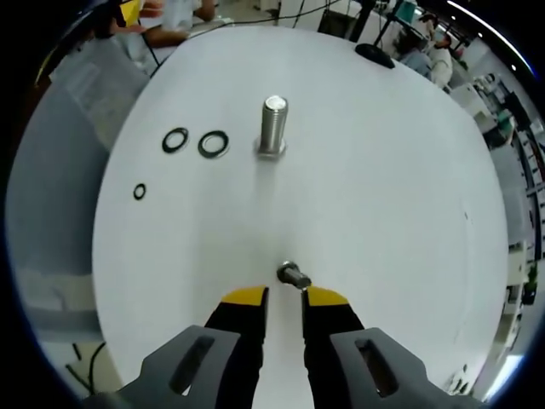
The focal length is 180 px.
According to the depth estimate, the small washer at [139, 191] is 0.152 meters from the camera.
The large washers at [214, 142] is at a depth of 0.174 meters.
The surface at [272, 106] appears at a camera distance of 0.114 meters.
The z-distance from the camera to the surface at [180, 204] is 0.155 meters.
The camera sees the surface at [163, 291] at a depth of 0.132 meters.
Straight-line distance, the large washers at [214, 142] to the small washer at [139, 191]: 0.099 meters.
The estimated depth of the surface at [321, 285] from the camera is 0.151 meters.
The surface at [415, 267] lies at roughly 0.165 meters from the camera.
